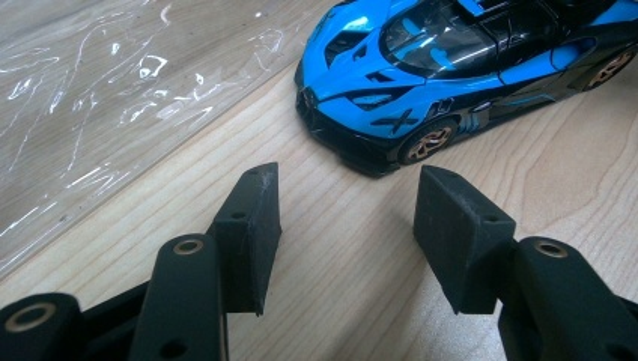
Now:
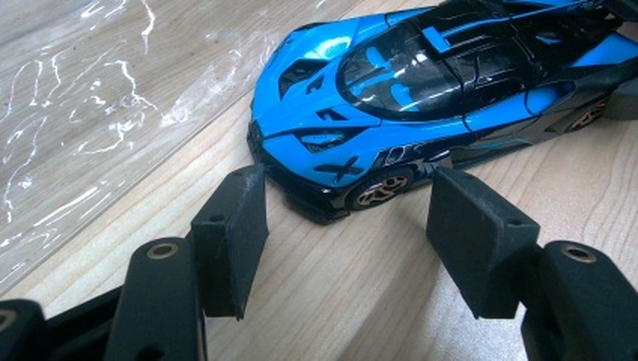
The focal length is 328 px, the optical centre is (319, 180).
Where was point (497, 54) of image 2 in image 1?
[525, 16]
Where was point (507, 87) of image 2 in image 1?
[534, 47]
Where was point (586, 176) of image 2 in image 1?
[603, 139]
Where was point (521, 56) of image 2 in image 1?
[547, 22]
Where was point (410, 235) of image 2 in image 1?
hidden
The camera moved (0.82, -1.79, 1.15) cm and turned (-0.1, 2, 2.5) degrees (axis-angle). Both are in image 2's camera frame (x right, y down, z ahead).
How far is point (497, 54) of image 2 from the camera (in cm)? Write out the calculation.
Match in image 1: (525, 16)
Lens distortion: small
Without the rotation = (525, 16) rotated by (0.1, -2, -2.5) degrees = (502, 10)
Shift in y = 10 - 54 = -44 px
Pixels from centre = 10 - 180 = -170 px
Depth = (focal length * move down - pixels from centre * move ahead) / shift = (328 * (-1.79) - (-170) * 1.15) / (-44) = (-587.12 - (-195.5)) / (-44) = -391.62 / (-44) = 8.9 cm
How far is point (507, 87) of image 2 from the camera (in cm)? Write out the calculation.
Match in image 1: (534, 47)
Lens distortion: small
Without the rotation = (534, 47) rotated by (0.1, -2, -2.5) degrees = (512, 40)
Shift in y = 40 - 87 = -47 px
Pixels from centre = 40 - 180 = -140 px
Depth = (focal length * move down - pixels from centre * move ahead) / shift = (328 * (-1.79) - (-140) * 1.15) / (-47) = (-587.12 - (-161)) / (-47) = -426.12 / (-47) = 9.1 cm
